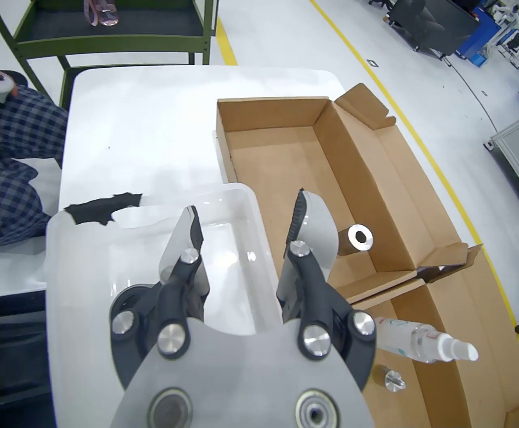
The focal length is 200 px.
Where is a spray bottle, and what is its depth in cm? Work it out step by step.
Position in the image: (409, 334)
Endpoints: (422, 362), (429, 324)
Size in pixels = sqrt((429 - 422)^2 + (362 - 324)^2) = 39 px
Physical size ≈ 3.9 cm
Distance from the camera = focal length * physical size / size in pixels = 200 * 3.9 / 39 = 20.0 cm
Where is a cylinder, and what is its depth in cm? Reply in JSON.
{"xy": [357, 239], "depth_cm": 28.0}
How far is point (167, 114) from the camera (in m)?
0.358
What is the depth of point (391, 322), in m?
0.225
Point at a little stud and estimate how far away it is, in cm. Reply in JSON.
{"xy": [388, 378], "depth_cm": 21.2}
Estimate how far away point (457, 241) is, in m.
0.375
